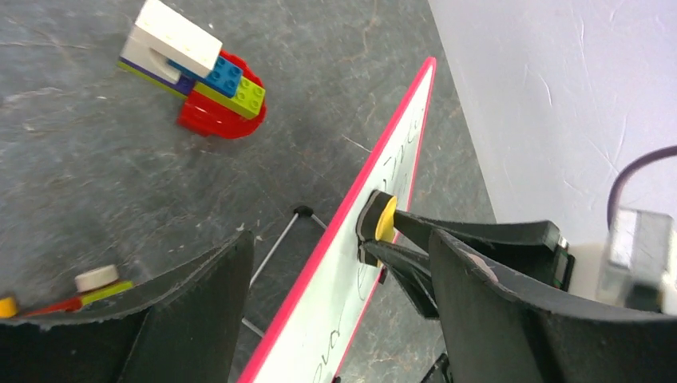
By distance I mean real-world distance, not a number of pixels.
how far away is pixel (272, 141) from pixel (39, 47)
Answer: Looks like 22.5 centimeters.
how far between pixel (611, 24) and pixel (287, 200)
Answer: Estimated: 64.4 centimeters.
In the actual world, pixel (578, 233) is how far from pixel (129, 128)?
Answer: 83.8 centimeters or so.
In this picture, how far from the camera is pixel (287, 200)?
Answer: Somewhere near 42.9 centimeters.
